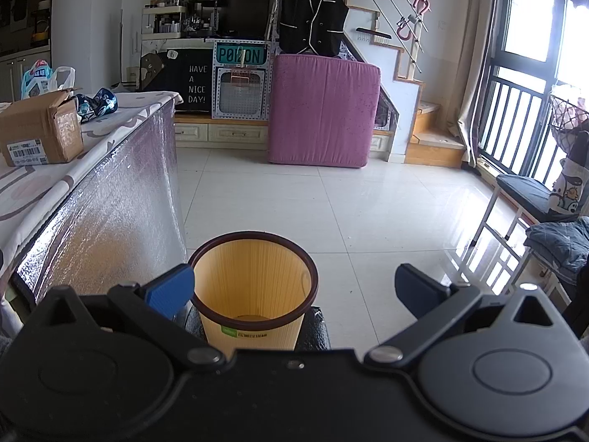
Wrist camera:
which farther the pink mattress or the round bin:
the pink mattress
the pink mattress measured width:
726 millimetres
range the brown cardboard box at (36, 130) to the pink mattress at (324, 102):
1869 millimetres
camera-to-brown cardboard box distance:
301 millimetres
